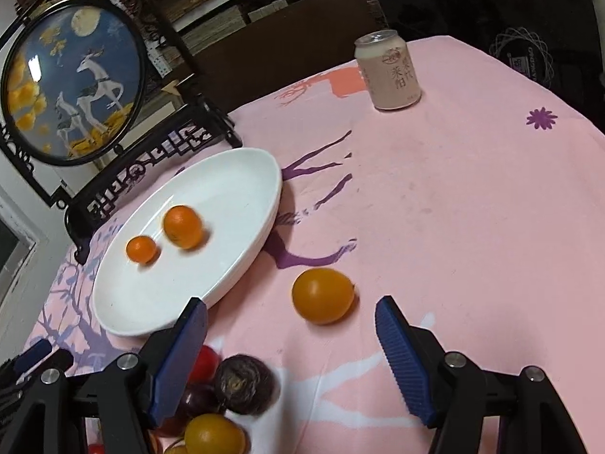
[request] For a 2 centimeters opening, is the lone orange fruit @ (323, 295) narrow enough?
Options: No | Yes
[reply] No
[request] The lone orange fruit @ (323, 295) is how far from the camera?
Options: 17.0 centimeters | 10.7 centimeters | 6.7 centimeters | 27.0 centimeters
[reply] 17.0 centimeters
